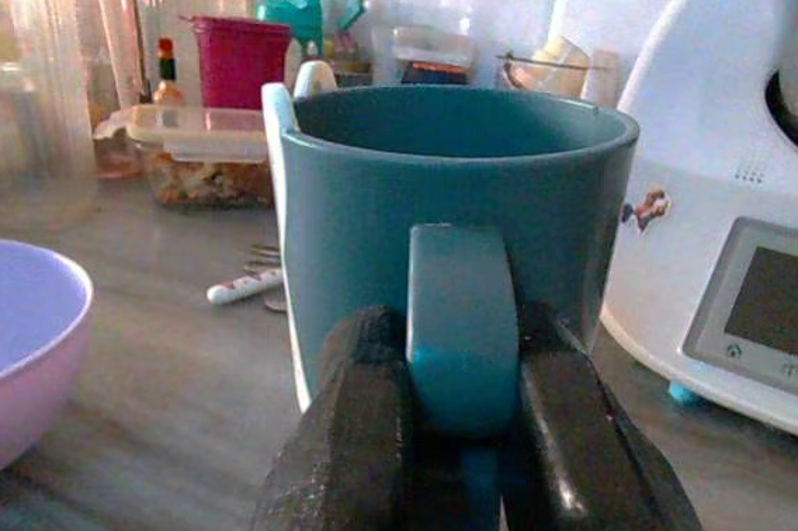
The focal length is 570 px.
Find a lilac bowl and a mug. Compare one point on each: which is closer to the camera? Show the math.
Lilac bowl: pixel (27, 294), depth ~ 23.6 cm
Mug: pixel (507, 177), depth ~ 9.2 cm
Comparison: 9.2 < 23.6
Answer: mug
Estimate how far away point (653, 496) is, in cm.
5.9
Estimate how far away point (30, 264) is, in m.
0.238
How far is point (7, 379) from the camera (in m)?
0.167
